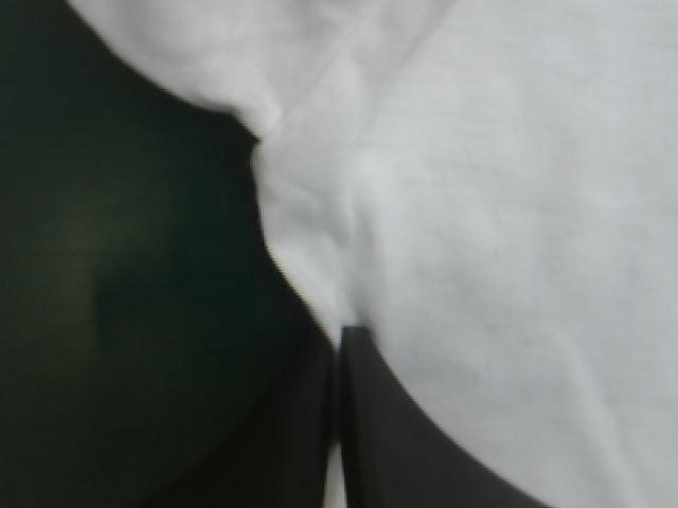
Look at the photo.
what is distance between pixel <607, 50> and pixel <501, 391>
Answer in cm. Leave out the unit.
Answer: 8.2
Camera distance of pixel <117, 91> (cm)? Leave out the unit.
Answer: 10.9
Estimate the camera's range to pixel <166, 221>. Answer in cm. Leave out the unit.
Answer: 11.5
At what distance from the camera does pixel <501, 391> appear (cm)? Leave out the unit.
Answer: 12.8
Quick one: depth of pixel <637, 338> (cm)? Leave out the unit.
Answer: 12.7
